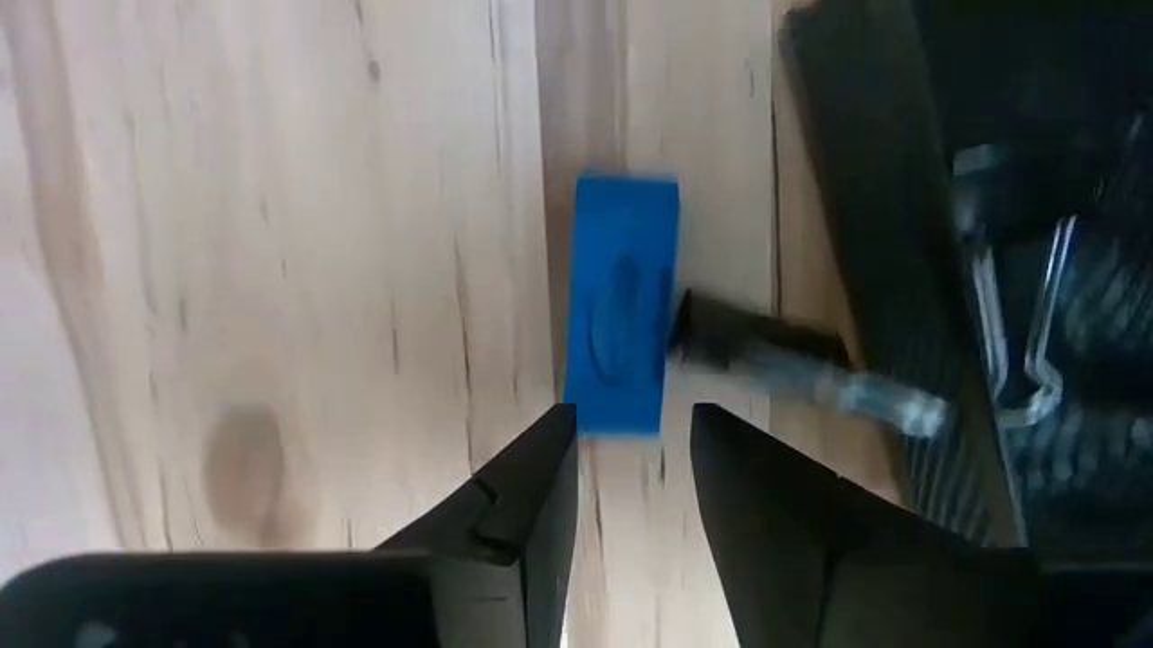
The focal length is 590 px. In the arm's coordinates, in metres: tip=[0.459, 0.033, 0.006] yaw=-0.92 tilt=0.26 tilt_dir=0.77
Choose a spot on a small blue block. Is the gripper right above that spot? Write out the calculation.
Small blue block: at (620, 301)
Where the gripper would land: (640, 421)
Offset right in the picture: about -0.005 m
Offset up in the picture: about 0.024 m
Picture right, in the arm's axes = (cos(yaw), sin(yaw)) = (cos(-0.92), sin(-0.92)) = (0.606, -0.796)
Picture up, in the arm's axes = (-sin(yaw), cos(yaw)) = (0.796, 0.606)
Move = offset right * picture right + offset up * picture up = -0.005 * (0.606, -0.796) + 0.024 * (0.796, 0.606) = (0.016, 0.019) m
New position = tip + move = (0.459, 0.033) + (0.016, 0.019) = (0.475, 0.052) m
Length of the move = sqrt(0.016^2 + 0.019^2) = 0.025 m
Lined up (within 0.02 m)? 0.025 >= 0.02, so no
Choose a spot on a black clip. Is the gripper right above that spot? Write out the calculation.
Black clip: at (723, 332)
Where the gripper would land: (640, 421)
Offset right in the picture: about 0.016 m
Offset up in the picture: about 0.017 m
Picture right, in the arm's axes = (cos(yaw), sin(yaw)) = (cos(-0.92), sin(-0.92)) = (0.606, -0.796)
Picture up, in the arm's axes = (-sin(yaw), cos(yaw)) = (0.796, 0.606)
Move = offset right * picture right + offset up * picture up = 0.016 * (0.606, -0.796) + 0.017 * (0.796, 0.606) = (0.023, -0.002) m
New position = tip + move = (0.459, 0.033) + (0.023, -0.002) = (0.482, 0.031) m
Length of the move = sqrt(0.023^2 + (-0.002)^2) = 0.023 m
Lined up (within 0.02 m)? 0.023 >= 0.02, so no
